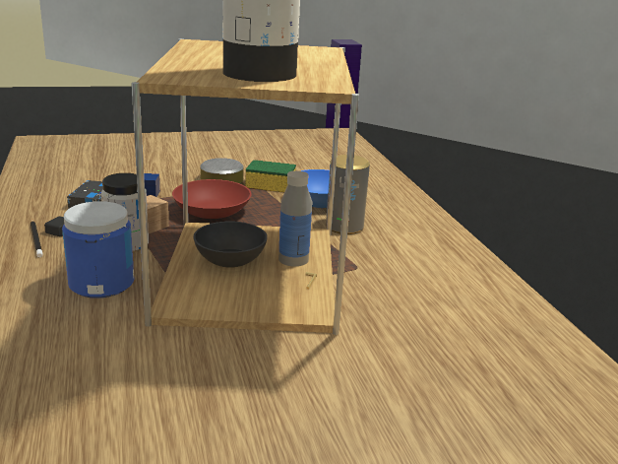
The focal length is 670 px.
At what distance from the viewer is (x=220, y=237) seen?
1.03m

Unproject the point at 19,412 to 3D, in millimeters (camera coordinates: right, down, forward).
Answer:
(-300, 186, 697)

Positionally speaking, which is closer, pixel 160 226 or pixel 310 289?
pixel 310 289

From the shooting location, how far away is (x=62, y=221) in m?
1.08

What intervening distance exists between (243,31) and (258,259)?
376 millimetres

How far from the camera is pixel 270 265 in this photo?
1.00 meters

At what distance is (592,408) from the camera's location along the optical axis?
2.472 ft

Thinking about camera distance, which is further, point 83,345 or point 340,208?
point 340,208

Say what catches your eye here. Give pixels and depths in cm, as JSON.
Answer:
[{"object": "can", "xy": [355, 197], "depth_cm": 110.9}, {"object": "bowl", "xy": [214, 198], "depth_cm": 123.0}, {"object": "bottle", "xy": [295, 221], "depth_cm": 96.8}]

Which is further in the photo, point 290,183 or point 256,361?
point 290,183

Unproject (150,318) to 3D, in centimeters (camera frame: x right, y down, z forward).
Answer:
(-20.0, 10.9, 84.9)

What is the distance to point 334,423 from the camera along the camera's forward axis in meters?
0.71

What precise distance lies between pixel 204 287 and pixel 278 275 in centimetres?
11.1

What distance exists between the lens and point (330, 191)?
1096 mm

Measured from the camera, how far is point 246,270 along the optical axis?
0.98 meters

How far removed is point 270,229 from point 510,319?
41.1 cm

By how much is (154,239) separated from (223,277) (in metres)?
0.18

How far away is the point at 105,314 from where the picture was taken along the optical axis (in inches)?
34.38
